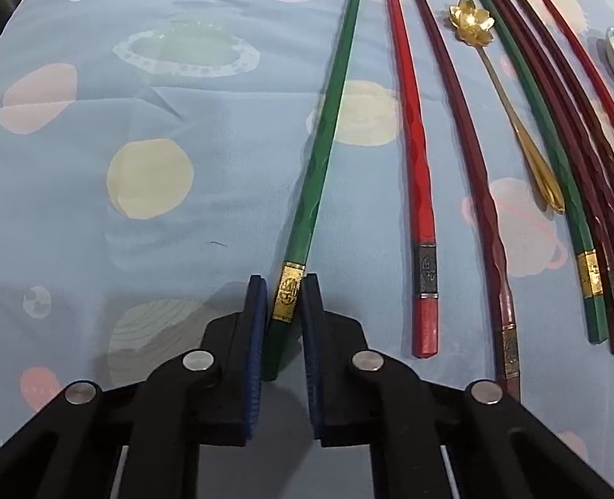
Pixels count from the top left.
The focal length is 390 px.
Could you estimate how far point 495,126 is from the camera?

0.153 m

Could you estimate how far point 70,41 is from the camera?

0.155 m

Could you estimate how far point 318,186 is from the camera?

0.140 m

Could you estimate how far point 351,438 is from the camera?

0.069 m

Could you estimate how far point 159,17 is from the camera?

0.160 m

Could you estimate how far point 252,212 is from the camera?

0.138 m

